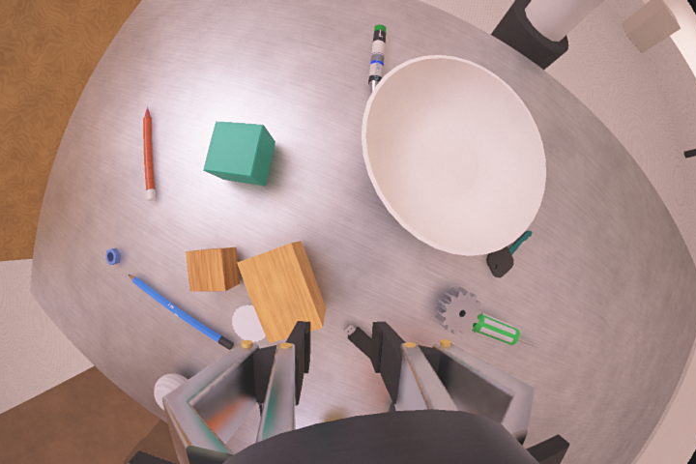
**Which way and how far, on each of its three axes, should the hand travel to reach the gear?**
3.8 inches right, then 0.0 inches up, then 2.3 inches forward

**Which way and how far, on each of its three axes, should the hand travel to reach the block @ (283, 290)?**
1.4 inches left, then 0.8 inches up, then 1.4 inches forward

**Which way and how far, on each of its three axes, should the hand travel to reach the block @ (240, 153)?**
2.7 inches left, then 4.6 inches up, then 1.7 inches forward

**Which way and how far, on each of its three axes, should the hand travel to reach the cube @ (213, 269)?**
3.6 inches left, then 1.2 inches up, then 2.1 inches forward

